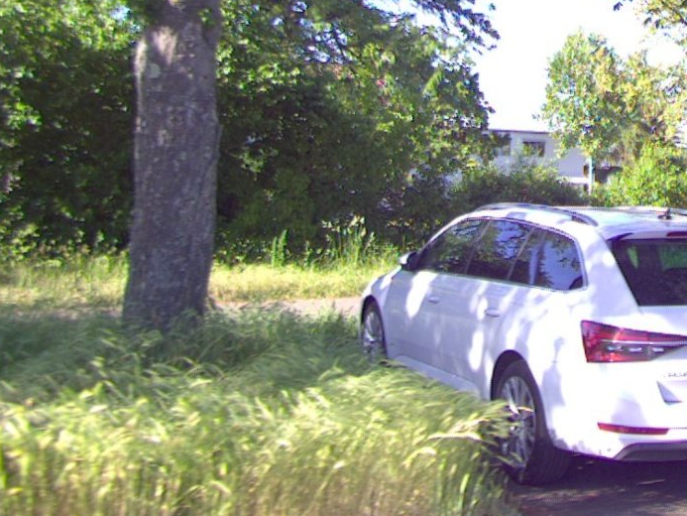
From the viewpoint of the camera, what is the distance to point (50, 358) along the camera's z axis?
19.6 feet

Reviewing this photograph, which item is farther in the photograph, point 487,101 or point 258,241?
point 487,101

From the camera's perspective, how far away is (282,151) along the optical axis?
17278 millimetres

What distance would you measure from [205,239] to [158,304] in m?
0.57

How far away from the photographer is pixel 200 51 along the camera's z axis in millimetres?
6902

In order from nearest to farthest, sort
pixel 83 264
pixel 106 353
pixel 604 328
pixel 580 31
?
pixel 604 328 < pixel 106 353 < pixel 83 264 < pixel 580 31

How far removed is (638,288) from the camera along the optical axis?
4718 millimetres

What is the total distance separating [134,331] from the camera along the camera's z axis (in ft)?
22.3

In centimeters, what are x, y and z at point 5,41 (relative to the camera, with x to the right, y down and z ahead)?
(-513, -331, 1693)

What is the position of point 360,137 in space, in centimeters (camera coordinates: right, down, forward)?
(32, -196, 1689)

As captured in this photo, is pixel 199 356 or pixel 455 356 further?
pixel 199 356

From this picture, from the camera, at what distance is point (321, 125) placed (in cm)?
1632

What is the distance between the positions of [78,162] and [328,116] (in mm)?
3753

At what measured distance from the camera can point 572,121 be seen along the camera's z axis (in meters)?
67.9

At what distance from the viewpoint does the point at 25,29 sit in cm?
1487

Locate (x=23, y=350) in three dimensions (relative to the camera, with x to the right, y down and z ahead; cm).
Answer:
(-190, 53, 675)

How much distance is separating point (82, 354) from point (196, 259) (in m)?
1.15

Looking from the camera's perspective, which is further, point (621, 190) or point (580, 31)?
point (580, 31)

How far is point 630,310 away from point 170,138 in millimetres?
3502

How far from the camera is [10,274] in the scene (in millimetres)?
14204

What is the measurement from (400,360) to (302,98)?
9.52 metres

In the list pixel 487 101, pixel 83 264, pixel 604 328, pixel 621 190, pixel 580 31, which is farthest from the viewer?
pixel 580 31

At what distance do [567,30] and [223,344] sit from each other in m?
64.7
